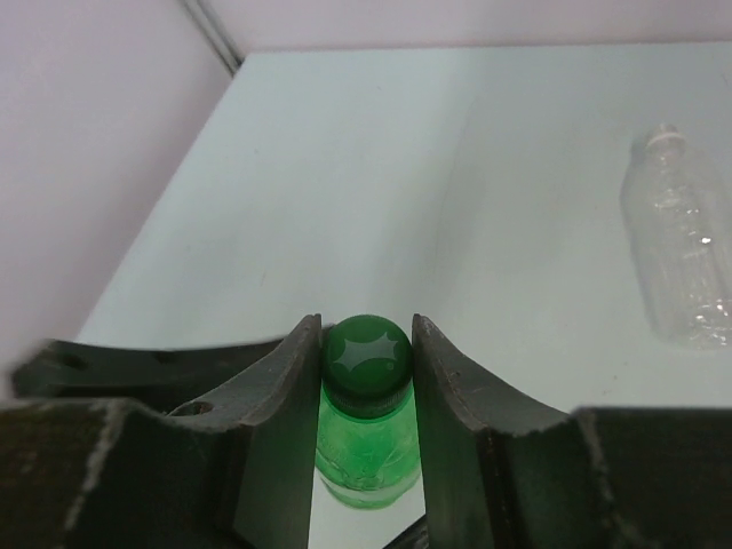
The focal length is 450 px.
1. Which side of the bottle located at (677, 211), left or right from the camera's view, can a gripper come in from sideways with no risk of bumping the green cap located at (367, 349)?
right
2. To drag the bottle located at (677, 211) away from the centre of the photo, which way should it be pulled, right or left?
right
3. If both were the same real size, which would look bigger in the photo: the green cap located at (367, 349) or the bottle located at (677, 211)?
the green cap
